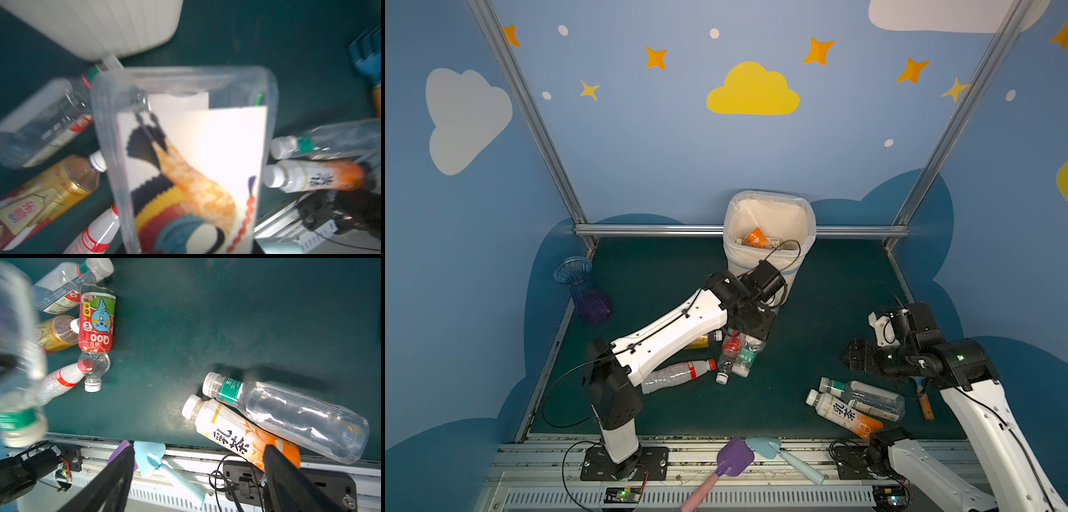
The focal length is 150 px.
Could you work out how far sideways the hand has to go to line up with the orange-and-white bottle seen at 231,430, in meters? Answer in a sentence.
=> The TCP must translate sideways to align with the orange-and-white bottle seen at 231,430, by 0.06 metres right.
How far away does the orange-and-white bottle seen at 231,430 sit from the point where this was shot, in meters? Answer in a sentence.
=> The depth of the orange-and-white bottle seen at 231,430 is 0.23 metres.
